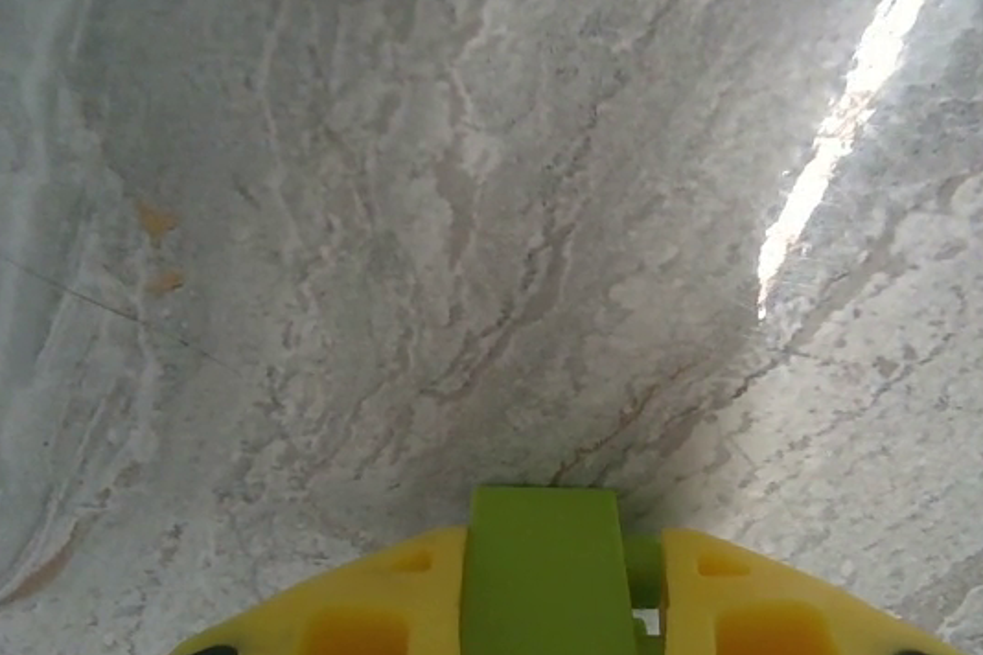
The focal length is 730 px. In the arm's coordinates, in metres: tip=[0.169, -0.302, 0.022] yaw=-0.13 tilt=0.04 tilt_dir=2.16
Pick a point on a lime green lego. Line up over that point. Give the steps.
Lime green lego: pixel (549, 639)
Going straight down, the gripper lands at: (562, 576)
Offset right in the image ≈ -0.001 m
Offset up in the image ≈ 0.007 m (measured parallel to the ground, though from here the point appears below the landing spot)
Image right, in the arm's axes = (cos(yaw), sin(yaw)) = (cos(-0.13), sin(-0.13)) = (0.992, -0.130)
Image up, in the arm's axes = (-sin(yaw), cos(yaw)) = (0.130, 0.992)
Move = offset right * image right + offset up * image up = -0.001 * (0.992, -0.130) + 0.007 * (0.130, 0.992) = (0.000, 0.007) m
New position = tip + move = (0.169, -0.302) + (0.000, 0.007) = (0.169, -0.295) m
Distance to move = sqrt(0.000^2 + 0.007^2) = 0.007 m
Lined up before moving (within 0.02 m)? 0.007 < 0.02, so yes
